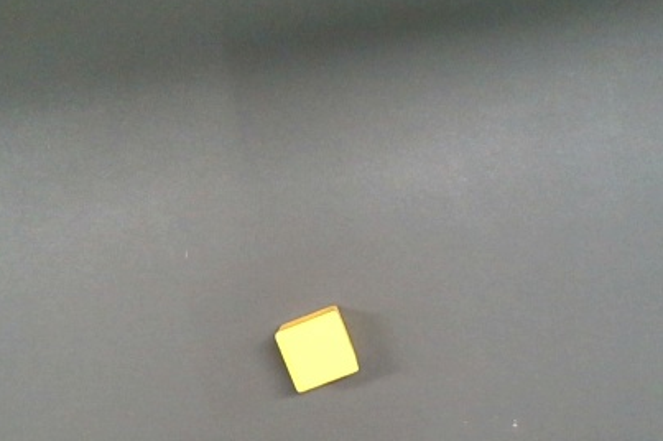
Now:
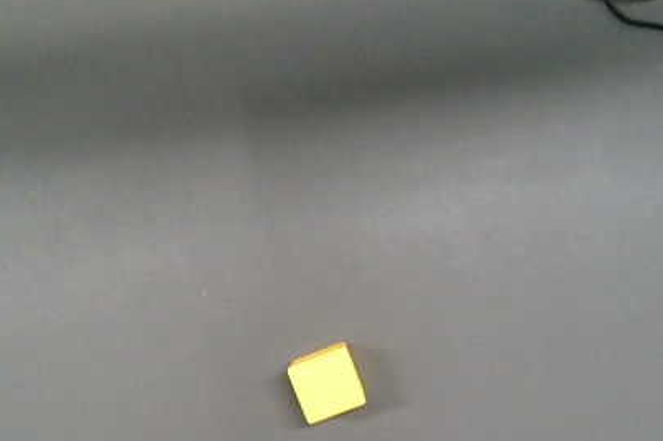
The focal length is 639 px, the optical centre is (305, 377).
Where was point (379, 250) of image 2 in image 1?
[373, 207]
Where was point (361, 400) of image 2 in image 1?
[353, 367]
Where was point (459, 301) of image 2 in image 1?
[459, 262]
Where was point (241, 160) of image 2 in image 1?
[224, 107]
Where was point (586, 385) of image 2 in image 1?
[591, 351]
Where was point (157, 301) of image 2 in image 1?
[135, 262]
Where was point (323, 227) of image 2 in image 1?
[313, 181]
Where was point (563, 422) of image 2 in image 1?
[566, 389]
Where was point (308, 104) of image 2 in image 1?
[297, 45]
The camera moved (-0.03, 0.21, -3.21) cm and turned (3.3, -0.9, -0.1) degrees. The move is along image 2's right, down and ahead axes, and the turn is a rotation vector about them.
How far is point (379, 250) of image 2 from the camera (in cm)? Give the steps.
Match in image 1: (373, 207)
Lens distortion: small
Without the rotation = (373, 207) rotated by (-3.3, 0.9, 0.1) degrees = (382, 246)
Disparity in y = 246 - 250 = -4 px, too small to triangulate
Depth by eye ≈ 55.2 cm
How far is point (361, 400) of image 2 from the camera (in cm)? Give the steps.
Match in image 1: (353, 367)
Lens distortion: small
Without the rotation = (353, 367) rotated by (-3.3, 0.9, 0.1) degrees = (363, 404)
Disparity in y = 404 - 400 = 4 px, too small to triangulate
Depth by eye ≈ 51.9 cm
